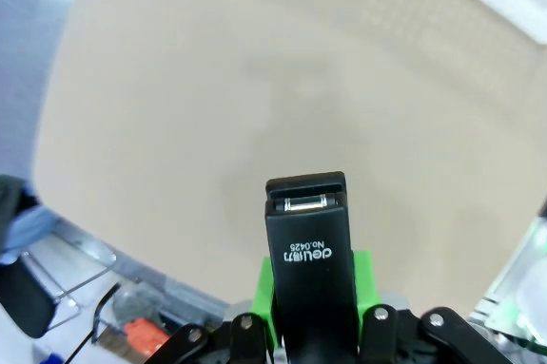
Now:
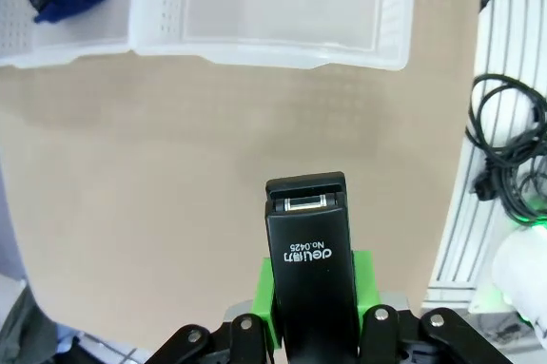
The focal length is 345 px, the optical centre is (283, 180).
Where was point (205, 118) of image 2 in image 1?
[381, 20]
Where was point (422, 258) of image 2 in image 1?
[509, 240]
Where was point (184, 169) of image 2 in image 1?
[335, 62]
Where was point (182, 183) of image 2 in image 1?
[325, 76]
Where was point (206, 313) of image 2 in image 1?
hidden
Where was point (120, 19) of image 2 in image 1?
out of view
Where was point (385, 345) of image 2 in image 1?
on the gripper
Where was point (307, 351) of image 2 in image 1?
on the gripper
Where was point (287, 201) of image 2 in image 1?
on the gripper
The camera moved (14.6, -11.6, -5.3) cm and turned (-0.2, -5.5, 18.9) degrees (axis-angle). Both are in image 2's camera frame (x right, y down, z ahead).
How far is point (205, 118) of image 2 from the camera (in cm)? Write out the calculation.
Same point in image 1: (381, 20)
Lens distortion: too large to triangulate
Depth by eye ≈ 34.0 cm
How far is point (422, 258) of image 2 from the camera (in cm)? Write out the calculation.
Same point in image 1: (509, 240)
Lens distortion: too large to triangulate
Depth by eye ≈ 36.9 cm
